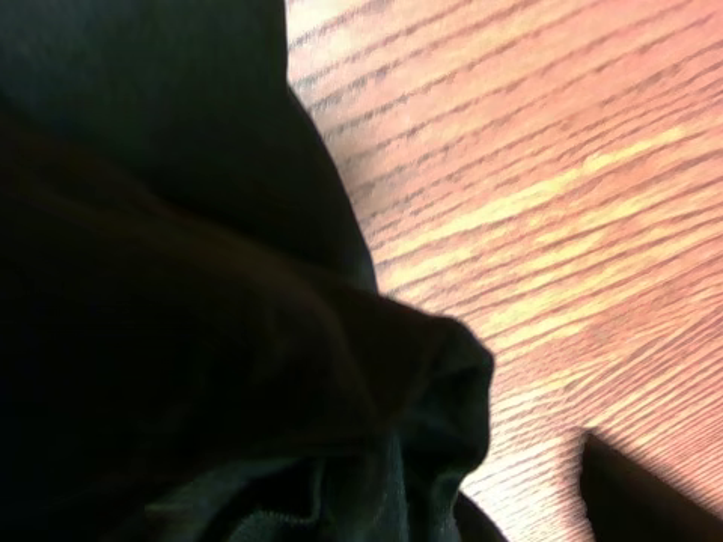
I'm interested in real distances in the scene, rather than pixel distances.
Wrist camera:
the spot at pixel (686, 333) / the spot at pixel (64, 258) distance - 200mm
closest to lens, the spot at pixel (622, 473) or the spot at pixel (604, 348) - the spot at pixel (622, 473)
the spot at pixel (661, 196) vs the spot at pixel (64, 258) farther - the spot at pixel (661, 196)
closer to viewer the spot at pixel (530, 115) vs the spot at pixel (686, 333) - the spot at pixel (530, 115)
